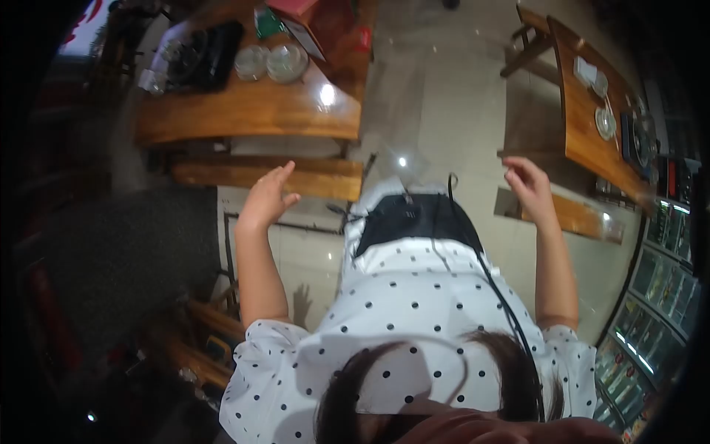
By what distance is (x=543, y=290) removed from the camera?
11.50 inches

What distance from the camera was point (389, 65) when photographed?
3.851 feet

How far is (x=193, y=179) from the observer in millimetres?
1044

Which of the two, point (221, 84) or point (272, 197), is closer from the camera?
point (272, 197)

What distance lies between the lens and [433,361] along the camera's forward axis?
0.16m

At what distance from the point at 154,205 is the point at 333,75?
1.36 metres

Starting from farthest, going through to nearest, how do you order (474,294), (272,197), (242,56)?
(242,56)
(272,197)
(474,294)

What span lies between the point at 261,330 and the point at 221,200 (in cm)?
157.6

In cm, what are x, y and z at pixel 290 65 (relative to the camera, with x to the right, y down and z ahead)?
(-20.8, -48.0, 53.2)

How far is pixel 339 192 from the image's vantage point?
96.4 cm

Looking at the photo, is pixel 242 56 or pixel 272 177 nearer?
pixel 272 177

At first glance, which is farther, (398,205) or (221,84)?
(221,84)

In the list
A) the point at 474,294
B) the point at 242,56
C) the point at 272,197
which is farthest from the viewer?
the point at 242,56

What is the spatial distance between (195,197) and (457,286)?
1.60 m

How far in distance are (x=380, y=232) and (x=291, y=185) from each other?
2.283ft

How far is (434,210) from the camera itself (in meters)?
0.36

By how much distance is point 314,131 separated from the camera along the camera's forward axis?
61.6cm

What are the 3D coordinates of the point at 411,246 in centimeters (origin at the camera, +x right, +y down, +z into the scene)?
(7.9, 3.1, 34.6)

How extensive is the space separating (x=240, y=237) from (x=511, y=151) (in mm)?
1533

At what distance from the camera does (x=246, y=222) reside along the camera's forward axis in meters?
0.34

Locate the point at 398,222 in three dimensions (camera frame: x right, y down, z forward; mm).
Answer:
(64, -6, 376)

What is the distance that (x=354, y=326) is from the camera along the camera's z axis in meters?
0.21

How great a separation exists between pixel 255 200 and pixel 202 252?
1.58m
